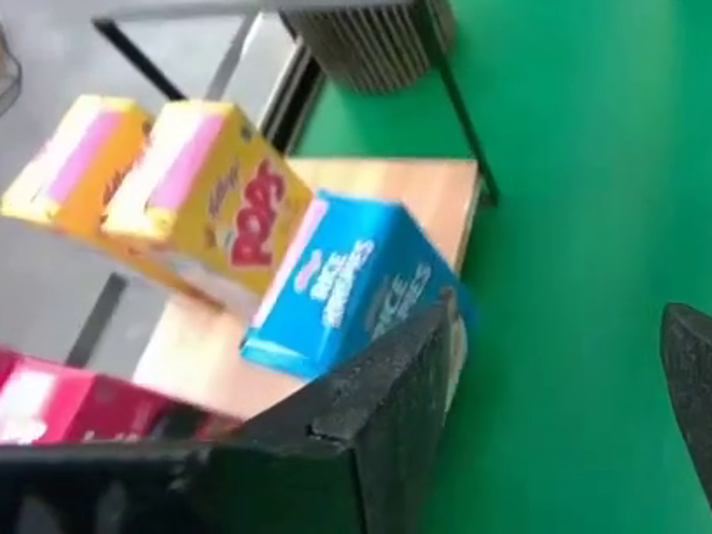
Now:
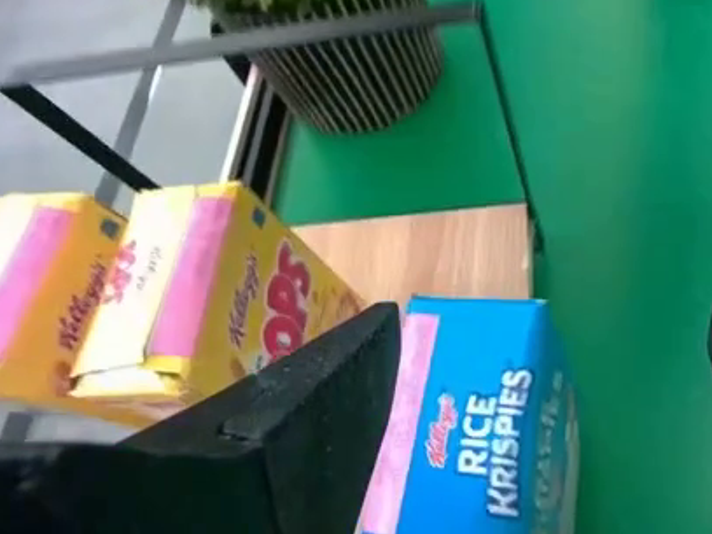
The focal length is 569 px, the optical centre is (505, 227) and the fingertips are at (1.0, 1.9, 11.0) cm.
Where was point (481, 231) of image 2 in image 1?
[440, 178]
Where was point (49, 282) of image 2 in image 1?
[101, 158]
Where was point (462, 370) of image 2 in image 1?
[333, 236]
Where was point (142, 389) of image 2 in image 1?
[143, 230]
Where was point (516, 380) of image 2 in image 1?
[363, 246]
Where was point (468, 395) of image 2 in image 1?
[331, 251]
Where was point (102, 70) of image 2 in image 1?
[175, 15]
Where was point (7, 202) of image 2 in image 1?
[84, 100]
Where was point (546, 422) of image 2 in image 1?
[401, 293]
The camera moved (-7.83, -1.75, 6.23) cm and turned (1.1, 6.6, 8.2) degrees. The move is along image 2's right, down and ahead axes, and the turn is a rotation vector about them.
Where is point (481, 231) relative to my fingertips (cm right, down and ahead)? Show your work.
Same point in image 1: (440, 178)
Lens distortion: small
Without the rotation = (440, 178) rotated by (-1.1, -6.6, -8.2) degrees = (367, 203)
Disparity in x = 367 - 481 = -114 px
Pixels from centre = 367 - 505 = -138 px
Depth = (focal length * move right - pixels from centre * move ahead) / disparity = (569 * (-7.83) - (-138) * 6.23) / (-114) = (-4455.27 - (-859.74)) / (-114) = -3595.53 / (-114) = 31.5 cm
Right of the camera = (x - centre x) * depth / focal length = (481 - 505) * 31.5 / 569 = -1.3 cm
Down from the camera = (y - centre y) * depth / focal length = (231 - 227) * 31.5 / 569 = 0.2 cm
Offset = (right, down, depth) - fingertips = (-1.3, 0.2, 31.5) - (1.0, 1.9, 11.0) = (-2.3, -1.7, 20.5) cm
Between the fingers? no
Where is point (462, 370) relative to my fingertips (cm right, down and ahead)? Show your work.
Same point in image 1: (333, 236)
Lens distortion: small
Without the rotation = (333, 236) rotated by (-1.1, -6.6, -8.2) degrees = (263, 278)
Disparity in x = 263 - 462 = -199 px
Pixels from centre = 263 - 505 = -242 px
Depth = (focal length * move right - pixels from centre * move ahead) / disparity = (569 * (-7.83) - (-242) * 6.23) / (-199) = (-4455.27 - (-1507.66)) / (-199) = -2947.61 / (-199) = 14.8 cm
Right of the camera = (x - centre x) * depth / focal length = (462 - 505) * 14.8 / 569 = -1.1 cm
Down from the camera = (y - centre y) * depth / focal length = (370 - 227) * 14.8 / 569 = 3.7 cm
Offset = (right, down, depth) - fingertips = (-1.1, 3.7, 14.8) - (1.0, 1.9, 11.0) = (-2.1, 1.8, 3.8) cm
Between the fingers? no
